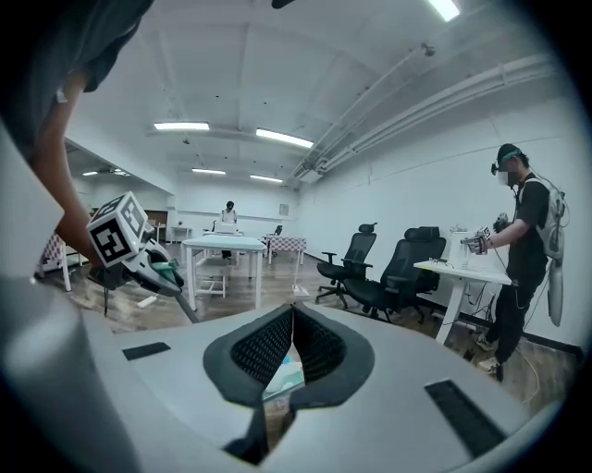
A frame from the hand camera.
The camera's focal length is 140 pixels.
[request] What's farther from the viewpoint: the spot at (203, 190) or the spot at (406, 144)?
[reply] The spot at (203, 190).
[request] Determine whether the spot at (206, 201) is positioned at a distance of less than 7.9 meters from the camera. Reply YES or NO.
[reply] YES.
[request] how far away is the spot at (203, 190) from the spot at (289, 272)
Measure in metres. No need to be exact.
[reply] 5.2 meters.
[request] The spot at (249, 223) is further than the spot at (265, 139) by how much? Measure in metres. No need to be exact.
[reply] 2.5 meters.
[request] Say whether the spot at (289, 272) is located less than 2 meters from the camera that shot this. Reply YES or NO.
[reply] NO.
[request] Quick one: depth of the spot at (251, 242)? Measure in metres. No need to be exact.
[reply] 1.6 meters.
